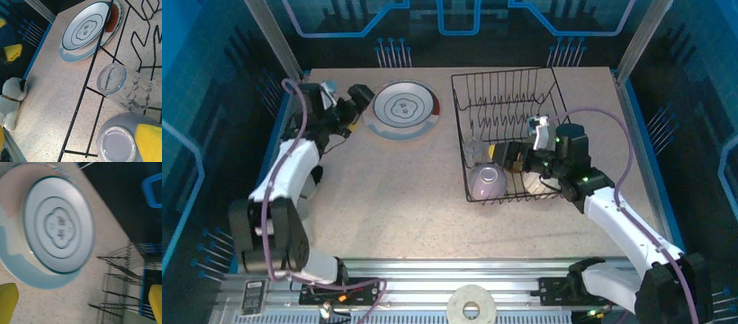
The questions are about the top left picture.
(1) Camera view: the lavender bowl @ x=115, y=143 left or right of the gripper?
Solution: Right
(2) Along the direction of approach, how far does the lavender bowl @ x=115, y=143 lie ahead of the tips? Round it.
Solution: 0.06 metres
